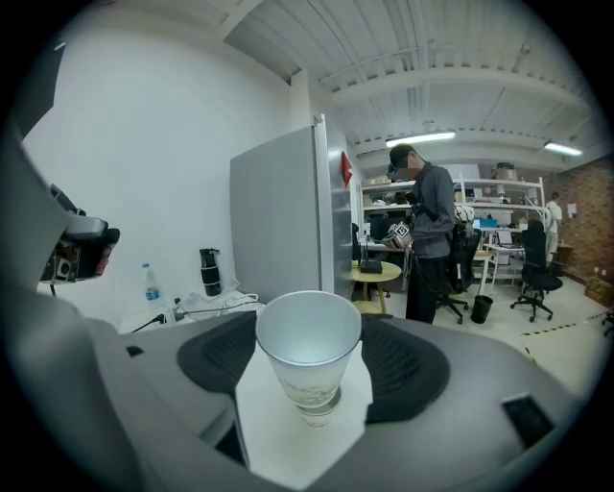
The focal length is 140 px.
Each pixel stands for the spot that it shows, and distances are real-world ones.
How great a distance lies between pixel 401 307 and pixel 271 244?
2.022 meters

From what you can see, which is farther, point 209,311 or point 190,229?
point 190,229

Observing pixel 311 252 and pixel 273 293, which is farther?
pixel 273 293

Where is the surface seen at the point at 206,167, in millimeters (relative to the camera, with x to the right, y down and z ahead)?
(-588, -436, 698)

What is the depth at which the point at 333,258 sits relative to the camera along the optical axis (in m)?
0.506

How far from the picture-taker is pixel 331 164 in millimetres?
499

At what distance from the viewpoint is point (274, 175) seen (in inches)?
23.13

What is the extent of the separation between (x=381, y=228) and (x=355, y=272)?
6.247ft

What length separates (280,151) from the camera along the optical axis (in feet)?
1.847

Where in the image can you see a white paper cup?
(308, 345)

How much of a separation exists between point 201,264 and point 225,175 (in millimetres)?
561

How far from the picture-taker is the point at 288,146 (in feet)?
1.787

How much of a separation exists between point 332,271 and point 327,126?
55.9 cm

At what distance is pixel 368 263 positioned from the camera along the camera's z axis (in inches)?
48.51

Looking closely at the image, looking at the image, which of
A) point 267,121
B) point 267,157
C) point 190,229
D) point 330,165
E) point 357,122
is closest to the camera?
point 330,165

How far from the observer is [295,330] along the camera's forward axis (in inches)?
4.08

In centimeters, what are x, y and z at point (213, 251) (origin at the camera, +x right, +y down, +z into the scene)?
(-51.2, 5.1, 71.6)

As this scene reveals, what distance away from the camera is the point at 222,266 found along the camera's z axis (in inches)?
31.57
